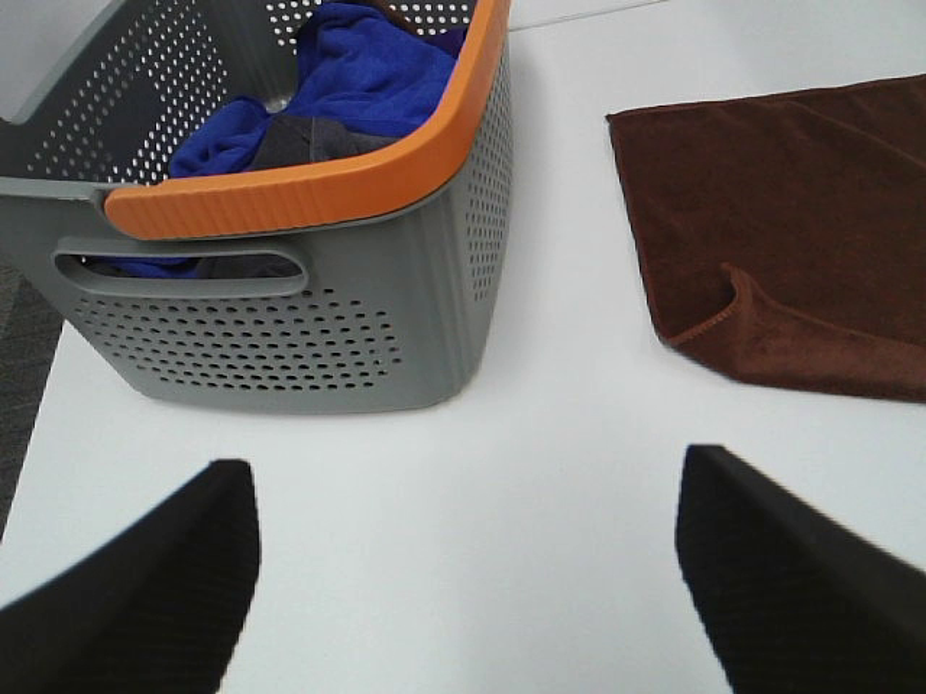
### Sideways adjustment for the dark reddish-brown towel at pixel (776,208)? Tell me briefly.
Estimate: 22 cm to the right.

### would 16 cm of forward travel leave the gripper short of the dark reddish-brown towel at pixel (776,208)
yes

